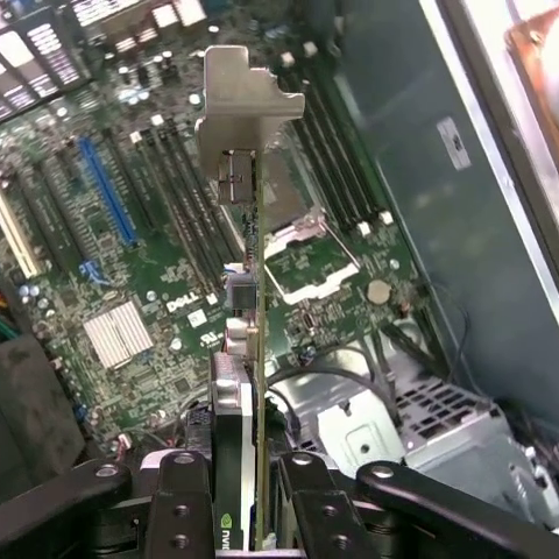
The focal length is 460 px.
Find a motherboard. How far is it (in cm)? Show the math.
Position in the image: (94, 214)
Endpoints: (5, 282), (351, 123)
Size in pixels = √((351 - 5)² + (282 - 123)²) = 381 px
Real size ≈ 31.2 cm
Depth = focal length × real size / size in pixels = 460 × 31.2 / 381 = 37.7 cm
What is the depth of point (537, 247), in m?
0.237
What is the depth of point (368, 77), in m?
0.331
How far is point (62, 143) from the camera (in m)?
0.371
